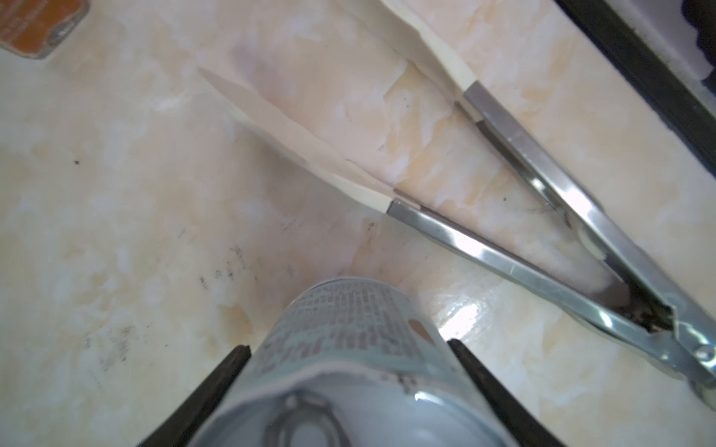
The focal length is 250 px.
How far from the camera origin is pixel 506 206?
0.375ft

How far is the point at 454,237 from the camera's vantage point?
95 mm

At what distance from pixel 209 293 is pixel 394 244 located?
0.09 meters

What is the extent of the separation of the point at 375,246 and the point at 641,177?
0.12m

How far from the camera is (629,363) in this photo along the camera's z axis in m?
0.11

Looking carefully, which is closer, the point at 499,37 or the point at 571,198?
the point at 571,198

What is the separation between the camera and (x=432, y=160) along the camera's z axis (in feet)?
0.38

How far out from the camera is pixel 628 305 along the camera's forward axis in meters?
0.11

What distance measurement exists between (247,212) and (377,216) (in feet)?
0.21

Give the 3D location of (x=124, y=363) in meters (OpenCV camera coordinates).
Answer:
(-0.112, 0.072, 0.126)

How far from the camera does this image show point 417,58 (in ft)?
0.36

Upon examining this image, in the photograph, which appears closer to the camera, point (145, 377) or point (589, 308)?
point (589, 308)

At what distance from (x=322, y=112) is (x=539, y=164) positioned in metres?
0.09

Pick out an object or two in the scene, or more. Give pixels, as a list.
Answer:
- pale-labelled tin [349,348]

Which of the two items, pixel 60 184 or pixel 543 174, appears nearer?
pixel 543 174

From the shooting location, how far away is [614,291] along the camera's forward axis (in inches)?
4.36

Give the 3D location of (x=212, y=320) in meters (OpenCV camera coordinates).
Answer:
(-0.067, 0.050, 0.123)

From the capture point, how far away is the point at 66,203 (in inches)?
5.08
